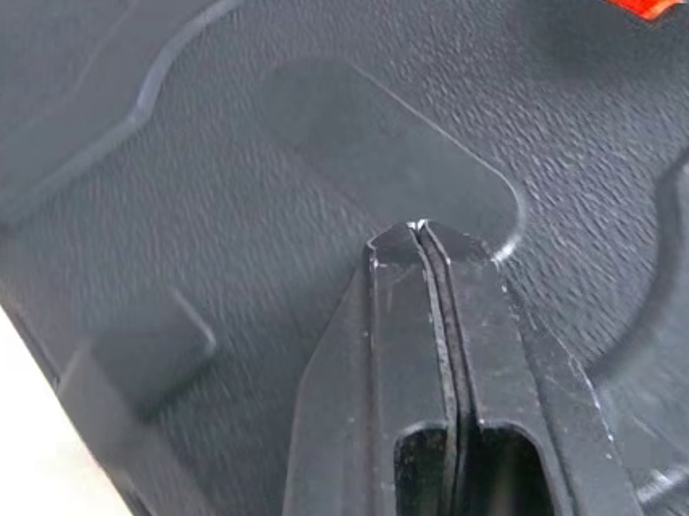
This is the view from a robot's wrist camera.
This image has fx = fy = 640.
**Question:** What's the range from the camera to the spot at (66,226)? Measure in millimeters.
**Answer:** Roughly 135 mm.

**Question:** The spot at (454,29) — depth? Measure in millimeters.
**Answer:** Approximately 140 mm.

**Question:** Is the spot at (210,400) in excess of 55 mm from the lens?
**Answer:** yes

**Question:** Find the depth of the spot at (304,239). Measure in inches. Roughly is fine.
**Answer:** Roughly 5 in from the viewpoint.

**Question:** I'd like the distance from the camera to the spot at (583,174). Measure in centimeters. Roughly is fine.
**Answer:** The camera is 12 cm from the spot at (583,174).

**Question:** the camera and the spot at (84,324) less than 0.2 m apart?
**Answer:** yes

